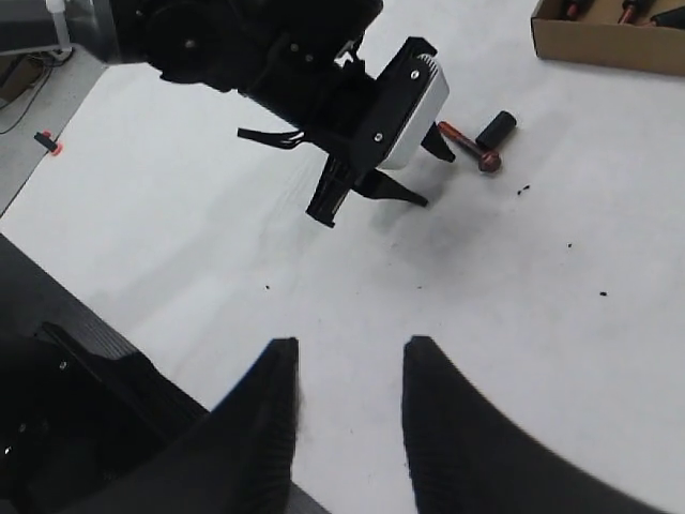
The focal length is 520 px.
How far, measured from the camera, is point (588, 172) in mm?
420

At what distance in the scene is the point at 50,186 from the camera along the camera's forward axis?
0.690 meters

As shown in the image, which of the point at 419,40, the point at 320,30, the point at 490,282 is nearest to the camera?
the point at 320,30

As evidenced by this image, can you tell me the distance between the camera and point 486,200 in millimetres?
445

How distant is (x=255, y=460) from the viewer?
3.44 inches

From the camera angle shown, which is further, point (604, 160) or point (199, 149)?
point (199, 149)

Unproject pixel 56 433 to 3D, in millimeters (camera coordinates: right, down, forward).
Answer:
(-288, 196, 522)

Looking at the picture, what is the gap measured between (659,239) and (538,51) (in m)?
0.193

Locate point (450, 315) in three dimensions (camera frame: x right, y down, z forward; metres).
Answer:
(0.080, 0.065, 0.419)

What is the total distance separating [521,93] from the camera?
47.2 centimetres

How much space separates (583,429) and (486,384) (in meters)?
0.068

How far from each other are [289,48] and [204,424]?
0.849 feet

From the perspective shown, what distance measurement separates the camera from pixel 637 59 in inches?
16.72

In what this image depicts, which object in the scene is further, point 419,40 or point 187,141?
point 187,141

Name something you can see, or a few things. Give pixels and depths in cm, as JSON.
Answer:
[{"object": "floor", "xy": [35, 109], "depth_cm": 210.1}, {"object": "sleeve", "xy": [495, 129], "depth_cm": 44.9}, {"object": "bolt", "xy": [468, 146], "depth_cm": 46.2}]

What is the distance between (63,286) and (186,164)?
19.8 cm

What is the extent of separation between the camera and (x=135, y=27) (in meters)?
0.264

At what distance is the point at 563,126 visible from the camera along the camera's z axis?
1.457 ft
